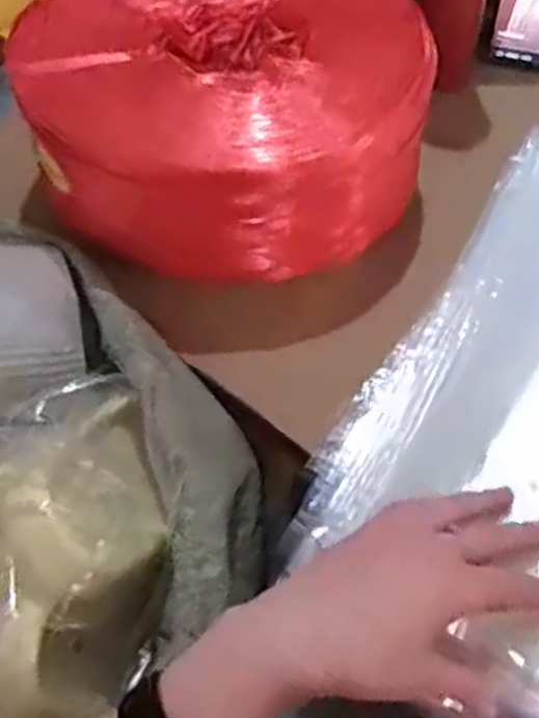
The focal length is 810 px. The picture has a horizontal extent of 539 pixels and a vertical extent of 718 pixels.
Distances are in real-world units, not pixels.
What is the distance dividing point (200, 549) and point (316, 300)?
0.24 metres

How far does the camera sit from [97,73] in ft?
1.78

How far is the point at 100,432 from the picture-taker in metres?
0.51

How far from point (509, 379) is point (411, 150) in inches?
7.10

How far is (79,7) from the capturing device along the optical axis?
22.67 inches

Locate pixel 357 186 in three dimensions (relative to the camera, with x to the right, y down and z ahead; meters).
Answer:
(0.063, -0.123, 0.566)

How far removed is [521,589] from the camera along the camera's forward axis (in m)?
0.43

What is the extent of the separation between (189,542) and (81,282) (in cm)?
19.6

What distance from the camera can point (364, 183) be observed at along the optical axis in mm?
564

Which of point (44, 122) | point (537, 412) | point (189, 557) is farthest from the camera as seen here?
point (44, 122)

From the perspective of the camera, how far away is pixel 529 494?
0.48m

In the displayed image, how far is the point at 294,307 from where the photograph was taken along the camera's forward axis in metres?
0.64

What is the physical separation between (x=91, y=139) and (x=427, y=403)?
28.7 cm

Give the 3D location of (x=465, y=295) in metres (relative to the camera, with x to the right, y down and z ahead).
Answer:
(0.133, -0.043, 0.536)

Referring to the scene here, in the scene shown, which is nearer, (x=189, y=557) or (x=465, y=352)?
(x=189, y=557)

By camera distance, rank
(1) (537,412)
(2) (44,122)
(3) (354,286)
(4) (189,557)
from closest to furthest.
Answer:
(4) (189,557), (1) (537,412), (2) (44,122), (3) (354,286)

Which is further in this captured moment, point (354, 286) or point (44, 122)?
point (354, 286)

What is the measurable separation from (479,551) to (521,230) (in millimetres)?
237

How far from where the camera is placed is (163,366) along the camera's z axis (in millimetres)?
538

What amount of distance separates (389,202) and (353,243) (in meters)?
0.04

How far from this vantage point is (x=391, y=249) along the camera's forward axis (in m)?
0.62

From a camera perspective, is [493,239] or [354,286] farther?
[354,286]

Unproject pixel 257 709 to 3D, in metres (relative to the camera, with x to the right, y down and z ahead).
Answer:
(-0.004, 0.151, 0.376)
